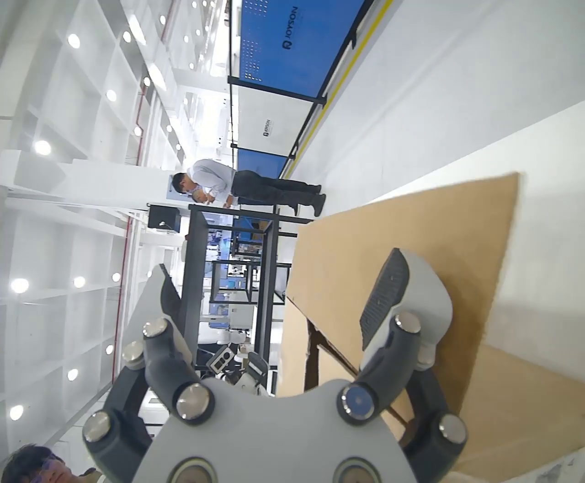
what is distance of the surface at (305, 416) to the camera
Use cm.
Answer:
Close to 6.3 cm.
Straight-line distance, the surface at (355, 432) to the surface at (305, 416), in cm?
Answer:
About 1.5 cm, straight-line.
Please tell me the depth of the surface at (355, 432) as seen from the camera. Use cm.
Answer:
It's about 6.2 cm away.
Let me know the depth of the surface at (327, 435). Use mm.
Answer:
It's 62 mm away.
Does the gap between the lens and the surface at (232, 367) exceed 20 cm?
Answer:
yes
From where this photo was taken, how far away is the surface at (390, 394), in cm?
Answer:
It's 6.7 cm away.
